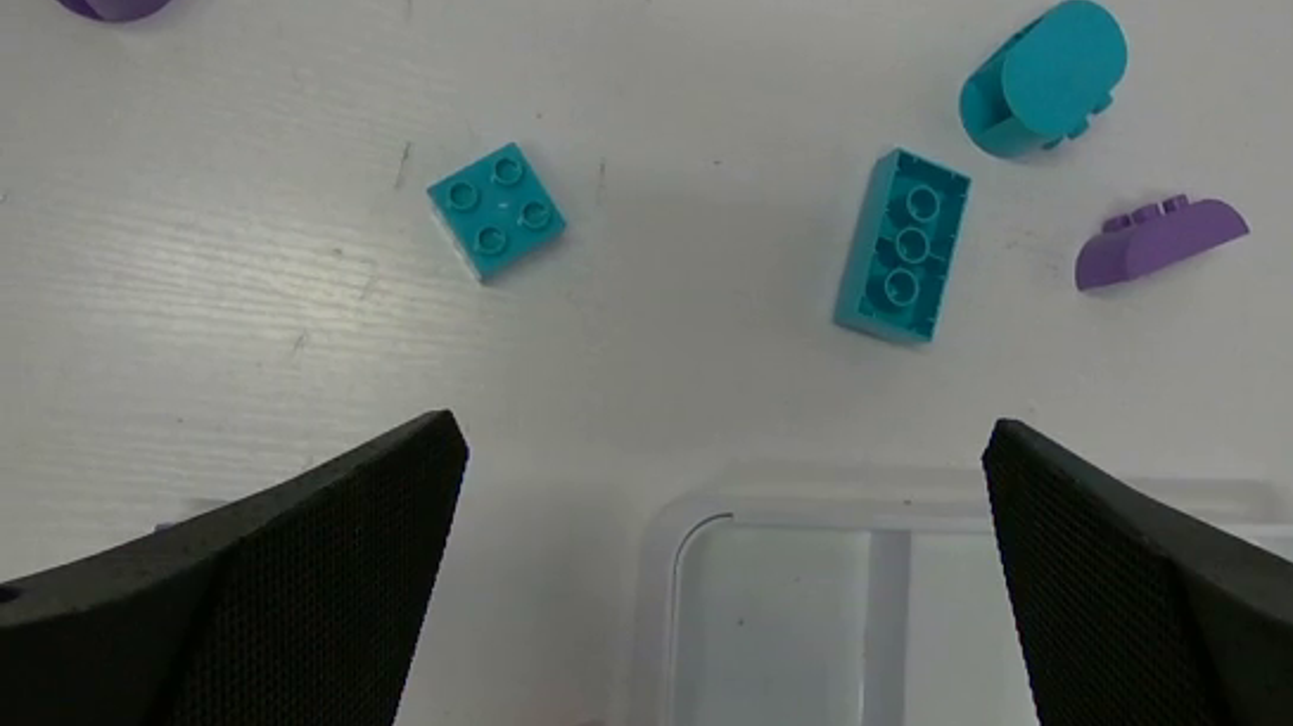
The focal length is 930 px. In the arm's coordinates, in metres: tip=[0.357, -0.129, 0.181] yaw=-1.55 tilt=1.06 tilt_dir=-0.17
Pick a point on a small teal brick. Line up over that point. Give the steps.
Small teal brick: pixel (893, 283)
Spot straight below the gripper: (580, 447)
Offset right in the image ≈ 0.106 m
Offset up in the image ≈ 0.060 m
Image right, in the arm's axes = (cos(yaw), sin(yaw)) = (cos(-1.55), sin(-1.55)) = (0.021, -1.000)
Image up, in the arm's axes = (-sin(yaw), cos(yaw)) = (1.000, 0.021)
Move = offset right × image right + offset up × image up = 0.106 × (0.021, -1.000) + 0.060 × (1.000, 0.021) = (0.062, -0.105) m
Goal = tip + move = (0.357, -0.129) + (0.062, -0.105) = (0.419, -0.234) m
Length of the move = √(0.062² + (-0.105)²) = 0.122 m
Lined up before moving (within 0.02 m)? 0.122 ≥ 0.02, so no
